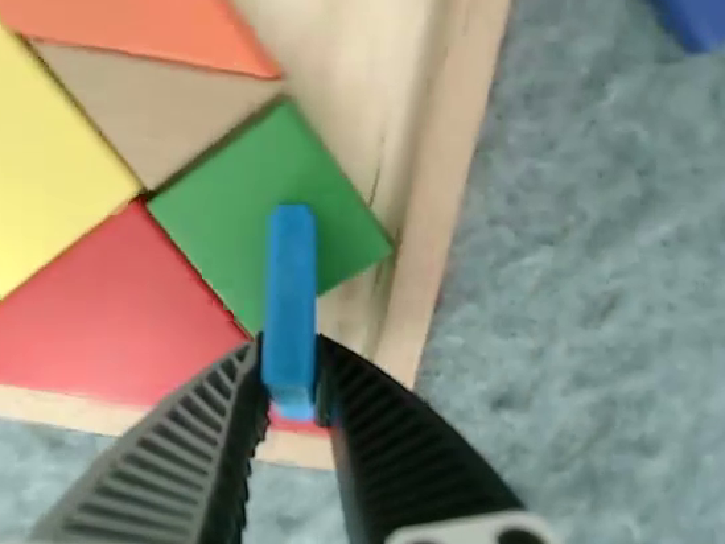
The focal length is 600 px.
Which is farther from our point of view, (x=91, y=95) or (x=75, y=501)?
(x=91, y=95)

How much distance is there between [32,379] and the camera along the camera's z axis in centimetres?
13.1

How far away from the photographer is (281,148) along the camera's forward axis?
10.8cm

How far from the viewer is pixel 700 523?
15.9 centimetres

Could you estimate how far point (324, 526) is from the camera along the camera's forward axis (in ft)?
0.513

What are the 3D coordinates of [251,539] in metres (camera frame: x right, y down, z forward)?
(-0.030, 0.071, 0.159)

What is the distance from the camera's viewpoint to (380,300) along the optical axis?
12.6cm

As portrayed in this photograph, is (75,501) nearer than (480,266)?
Yes

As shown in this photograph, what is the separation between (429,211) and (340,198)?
0.017 m

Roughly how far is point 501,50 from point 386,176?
0.099 ft

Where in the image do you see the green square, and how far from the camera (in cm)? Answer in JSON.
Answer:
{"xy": [248, 200], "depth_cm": 11.2}

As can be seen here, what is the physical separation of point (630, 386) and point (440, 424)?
64 millimetres

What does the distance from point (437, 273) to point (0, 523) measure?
139mm

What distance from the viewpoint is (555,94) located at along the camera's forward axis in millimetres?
114

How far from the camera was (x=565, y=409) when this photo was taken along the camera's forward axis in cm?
14.1

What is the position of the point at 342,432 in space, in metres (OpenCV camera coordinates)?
(-0.003, 0.026, 0.097)

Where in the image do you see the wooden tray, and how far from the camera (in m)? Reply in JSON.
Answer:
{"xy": [445, 226], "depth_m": 0.116}

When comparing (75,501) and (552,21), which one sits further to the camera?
(552,21)

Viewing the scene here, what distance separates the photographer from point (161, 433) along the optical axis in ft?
0.301
